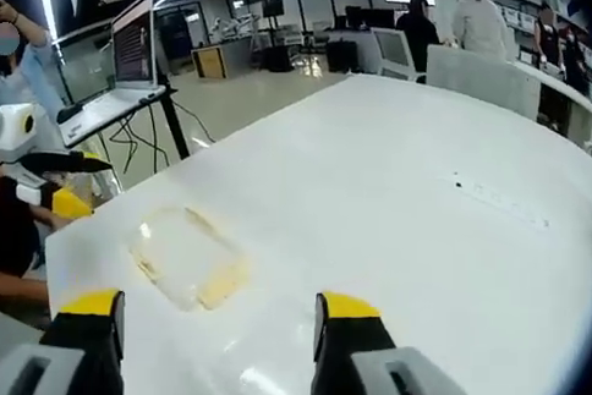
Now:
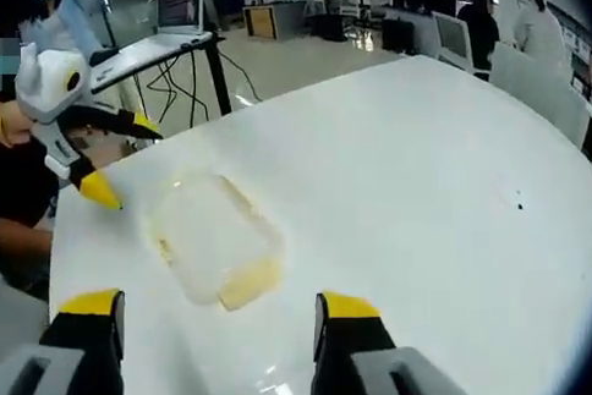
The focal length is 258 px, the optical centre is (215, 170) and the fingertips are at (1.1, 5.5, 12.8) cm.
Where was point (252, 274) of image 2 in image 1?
[224, 280]
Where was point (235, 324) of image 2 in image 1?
[216, 319]
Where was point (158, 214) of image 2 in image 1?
[139, 244]
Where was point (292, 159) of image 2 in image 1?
[247, 187]
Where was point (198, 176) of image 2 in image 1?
[168, 211]
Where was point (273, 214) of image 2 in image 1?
[235, 232]
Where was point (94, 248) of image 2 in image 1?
[86, 280]
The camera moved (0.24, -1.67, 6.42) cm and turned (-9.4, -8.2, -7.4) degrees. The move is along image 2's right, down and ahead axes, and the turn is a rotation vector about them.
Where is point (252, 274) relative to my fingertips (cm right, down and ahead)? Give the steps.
Match in image 1: (224, 280)
Lens distortion: small
Corrected for the turn = (224, 280) rotated by (9.4, 8.2, 7.4) degrees = (249, 236)
Shift in y = 236 − 274 = -38 px
Pixels from centre = 236 − 170 = 66 px
Depth = (focal length × move down − pixels from centre × move ahead) / shift = (258 × (-1.67) − 66 × 6.42) / (-38) = (-430.86 − 423.72) / (-38) = -854.58 / (-38) = 22.5 cm
Right of the camera ≈ 3.5 cm
Down from the camera ≈ 9.8 cm
From the fingertips = (right, down, depth) − fingertips = (3.5, 9.8, 22.5) − (1.1, 5.5, 12.8) = (2.4, 4.3, 9.7) cm
Between the fingers? no
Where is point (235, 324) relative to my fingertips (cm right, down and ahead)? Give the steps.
Match in image 1: (216, 319)
Lens distortion: noticeable, but triangulation still works here
Corrected for the turn = (216, 319) rotated by (9.4, 8.2, 7.4) degrees = (236, 269)
Shift in y = 269 − 324 = -55 px
Pixels from centre = 269 − 170 = 99 px
Depth = (focal length × move down − pixels from centre × move ahead) / shift = (258 × (-1.67) − 99 × 6.42) / (-55) = (-430.86 − 635.58) / (-55) = -1066.44 / (-55) = 19.4 cm
Right of the camera ≈ 1.7 cm
Down from the camera ≈ 13.3 cm
From the fingertips = (right, down, depth) − fingertips = (1.7, 13.3, 19.4) − (1.1, 5.5, 12.8) = (0.6, 7.8, 6.6) cm
Between the fingers? no
